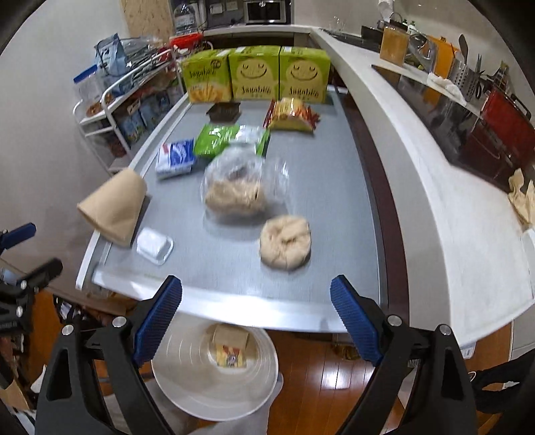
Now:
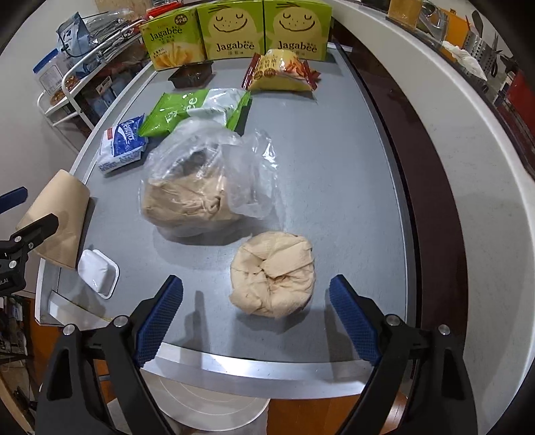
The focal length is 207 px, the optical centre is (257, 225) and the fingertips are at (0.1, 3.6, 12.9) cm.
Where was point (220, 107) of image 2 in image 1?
[250, 141]
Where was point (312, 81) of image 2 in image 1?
[313, 123]
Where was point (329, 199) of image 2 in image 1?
[321, 201]
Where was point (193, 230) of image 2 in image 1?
[235, 215]
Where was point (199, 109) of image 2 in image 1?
[237, 141]
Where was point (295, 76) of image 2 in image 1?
[300, 119]
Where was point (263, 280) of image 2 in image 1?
[280, 241]
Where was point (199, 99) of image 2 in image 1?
[233, 132]
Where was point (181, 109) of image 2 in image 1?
[221, 138]
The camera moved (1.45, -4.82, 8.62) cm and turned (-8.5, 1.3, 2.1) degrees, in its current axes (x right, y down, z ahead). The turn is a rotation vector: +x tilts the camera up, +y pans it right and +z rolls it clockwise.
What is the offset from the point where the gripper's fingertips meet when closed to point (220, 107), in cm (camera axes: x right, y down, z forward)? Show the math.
Match in image 1: (250, 141)
Lens distortion: too large to triangulate
Estimated depth ≈ 16.5 cm
Right of the camera ≈ -3.4 cm
Down from the camera ≈ -10.8 cm
Offset = (right, down, depth) - fingertips = (-3.4, -10.8, 16.5) - (0.1, 3.6, 12.9) = (-3.5, -14.4, 3.6) cm
If I closed now, would that point be between the fingertips? no
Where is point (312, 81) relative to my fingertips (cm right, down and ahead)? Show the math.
Match in image 1: (313, 123)
Lens distortion: too large to triangulate
Estimated depth ≈ 19.4 cm
Right of the camera ≈ 6.5 cm
Down from the camera ≈ -16.9 cm
Offset = (right, down, depth) - fingertips = (6.5, -16.9, 19.4) - (0.1, 3.6, 12.9) = (6.4, -20.5, 6.5) cm
If I closed now, would that point be between the fingertips? no
